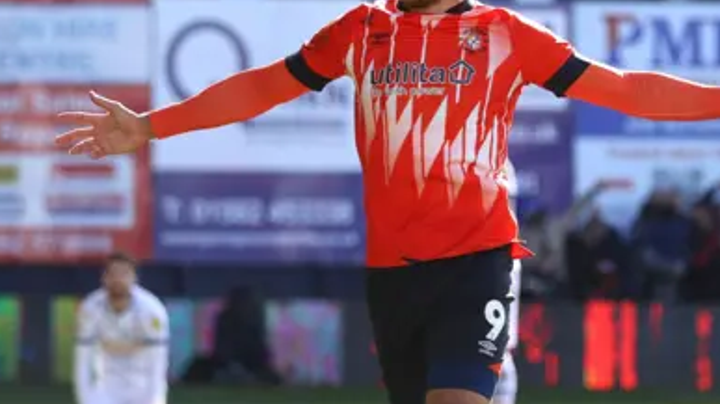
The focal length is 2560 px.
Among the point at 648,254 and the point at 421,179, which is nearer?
the point at 421,179

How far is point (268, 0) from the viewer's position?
33397mm

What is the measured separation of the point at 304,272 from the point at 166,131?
76.1 ft

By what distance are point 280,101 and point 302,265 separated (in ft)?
76.3

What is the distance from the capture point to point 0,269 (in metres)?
32.0

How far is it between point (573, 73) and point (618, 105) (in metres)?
0.19

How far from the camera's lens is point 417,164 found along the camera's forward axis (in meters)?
8.40

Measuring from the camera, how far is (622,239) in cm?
3047

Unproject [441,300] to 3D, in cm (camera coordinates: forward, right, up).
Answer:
(839, 27, -32)

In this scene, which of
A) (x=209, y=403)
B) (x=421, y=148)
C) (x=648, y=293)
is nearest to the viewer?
(x=421, y=148)

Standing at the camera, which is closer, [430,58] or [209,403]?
[430,58]

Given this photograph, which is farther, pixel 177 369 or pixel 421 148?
pixel 177 369

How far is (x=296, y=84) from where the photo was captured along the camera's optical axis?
8757 millimetres

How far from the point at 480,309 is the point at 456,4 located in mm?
1034

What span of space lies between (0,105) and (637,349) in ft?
29.9

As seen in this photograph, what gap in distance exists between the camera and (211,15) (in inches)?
1303

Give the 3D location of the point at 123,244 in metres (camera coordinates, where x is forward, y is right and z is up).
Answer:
(32.48, -3.00, -0.54)

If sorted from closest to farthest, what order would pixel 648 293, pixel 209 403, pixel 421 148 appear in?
pixel 421 148, pixel 209 403, pixel 648 293

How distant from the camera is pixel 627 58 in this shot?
1339 inches

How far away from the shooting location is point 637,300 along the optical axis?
2942 centimetres

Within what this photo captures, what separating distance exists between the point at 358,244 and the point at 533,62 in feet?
80.3

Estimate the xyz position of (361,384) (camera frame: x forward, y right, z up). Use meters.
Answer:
(28.24, 0.02, -2.01)

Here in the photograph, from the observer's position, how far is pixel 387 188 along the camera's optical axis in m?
8.44
